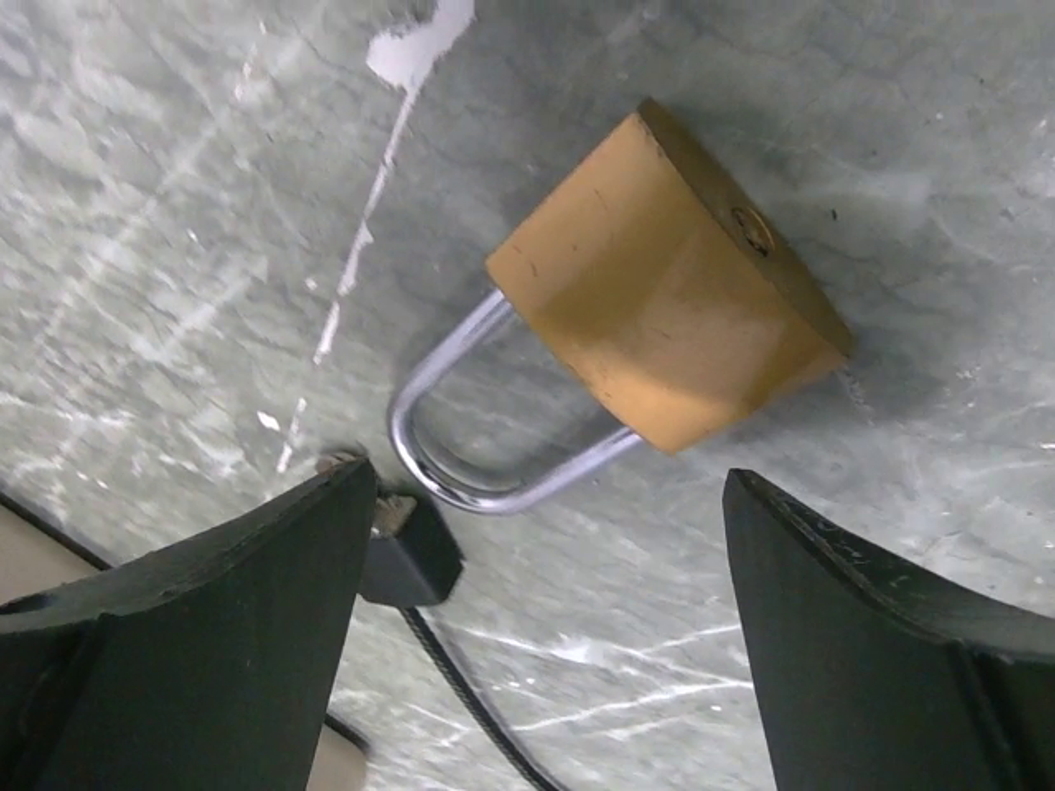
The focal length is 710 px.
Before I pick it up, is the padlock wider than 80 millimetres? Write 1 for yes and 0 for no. 0
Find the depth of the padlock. 125 millimetres
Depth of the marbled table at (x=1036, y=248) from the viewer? 115 millimetres
